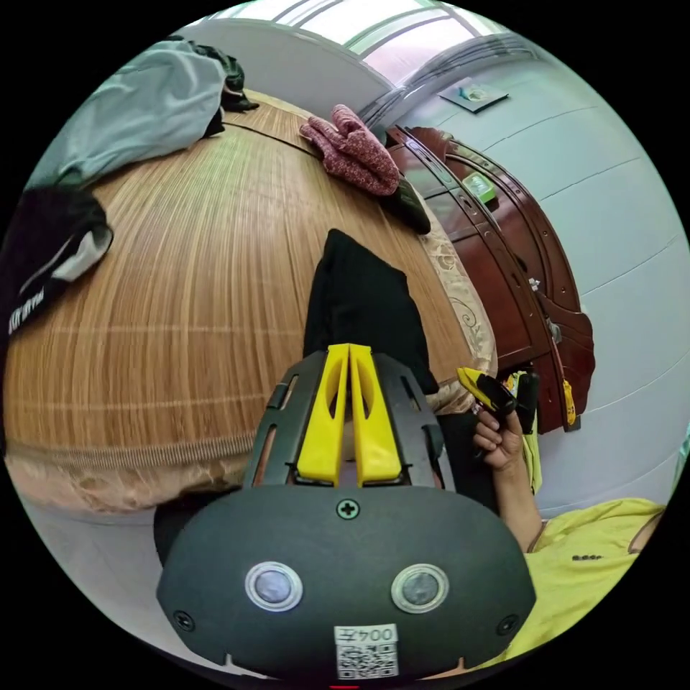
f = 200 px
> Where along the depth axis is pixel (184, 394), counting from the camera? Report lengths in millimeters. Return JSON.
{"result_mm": 140}
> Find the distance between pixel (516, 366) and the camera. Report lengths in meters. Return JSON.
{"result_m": 0.697}
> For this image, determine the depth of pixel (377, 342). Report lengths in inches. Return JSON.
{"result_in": 12.1}
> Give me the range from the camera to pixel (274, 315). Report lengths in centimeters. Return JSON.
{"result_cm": 23.0}
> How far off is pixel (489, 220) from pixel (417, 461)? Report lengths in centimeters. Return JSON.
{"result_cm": 123.3}
